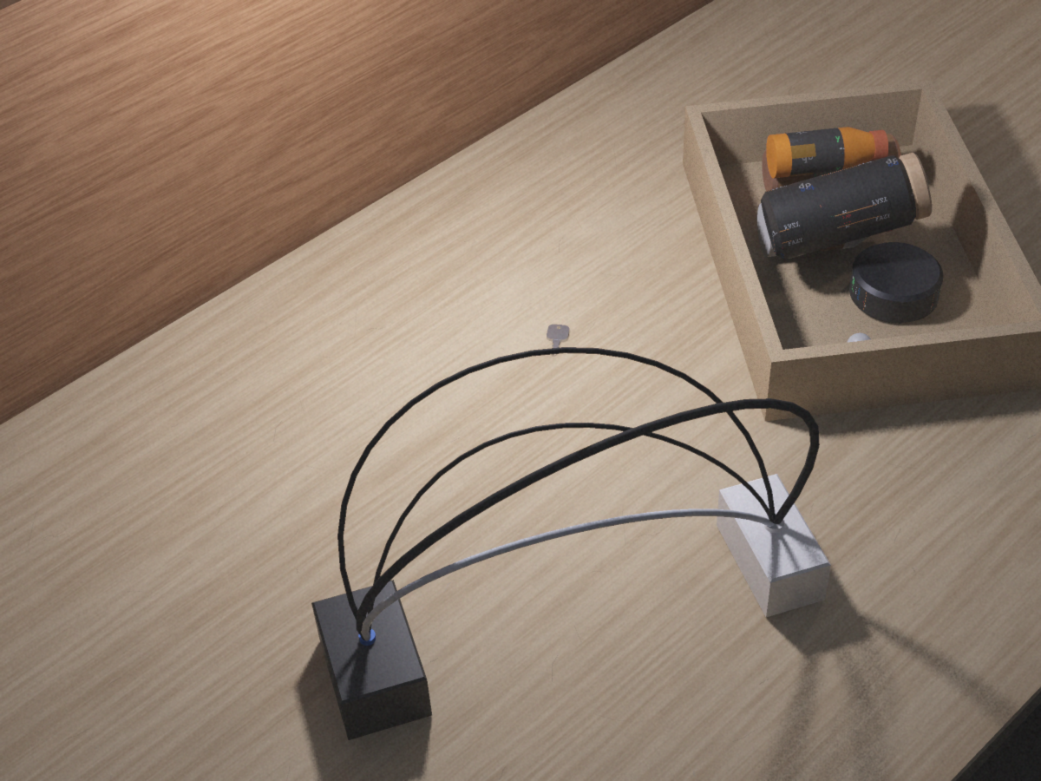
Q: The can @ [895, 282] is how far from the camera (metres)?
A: 1.47
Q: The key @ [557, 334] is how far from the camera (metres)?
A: 1.48
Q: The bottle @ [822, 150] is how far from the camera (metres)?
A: 1.53
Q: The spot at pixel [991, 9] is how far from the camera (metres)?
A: 1.85
